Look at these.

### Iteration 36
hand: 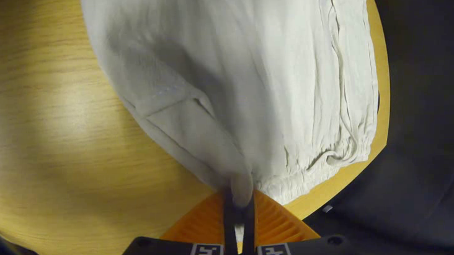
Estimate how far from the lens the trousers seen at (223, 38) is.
Its depth is about 11.1 cm.

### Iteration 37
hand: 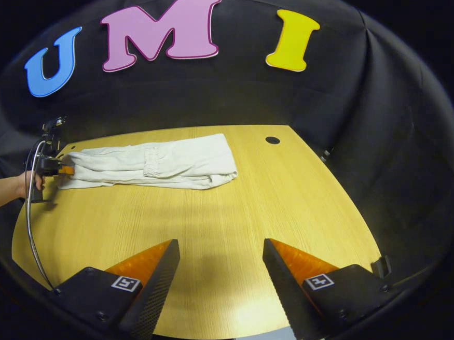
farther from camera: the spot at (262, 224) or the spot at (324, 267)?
The spot at (262, 224), by depth.
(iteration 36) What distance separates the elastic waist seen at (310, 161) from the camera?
About 17.5 cm.

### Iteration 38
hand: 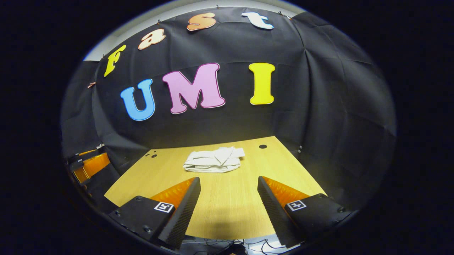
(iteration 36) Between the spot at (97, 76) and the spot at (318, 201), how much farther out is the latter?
About 12.5 cm.
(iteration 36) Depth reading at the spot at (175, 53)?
Depth: 10.2 cm.
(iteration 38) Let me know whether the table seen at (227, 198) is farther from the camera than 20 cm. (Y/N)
Y.
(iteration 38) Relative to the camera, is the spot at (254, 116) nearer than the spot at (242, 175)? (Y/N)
N.
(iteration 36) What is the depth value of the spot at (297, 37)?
It's about 14.0 cm away.
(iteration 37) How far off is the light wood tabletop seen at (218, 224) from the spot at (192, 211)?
Roughly 7.1 cm.
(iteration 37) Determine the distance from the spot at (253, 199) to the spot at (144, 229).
Around 26.4 cm.
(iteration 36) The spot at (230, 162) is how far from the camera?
I'd say 12.5 cm.
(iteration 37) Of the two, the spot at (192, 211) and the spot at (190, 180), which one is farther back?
The spot at (190, 180) is more distant.
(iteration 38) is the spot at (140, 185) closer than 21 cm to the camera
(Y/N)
N.
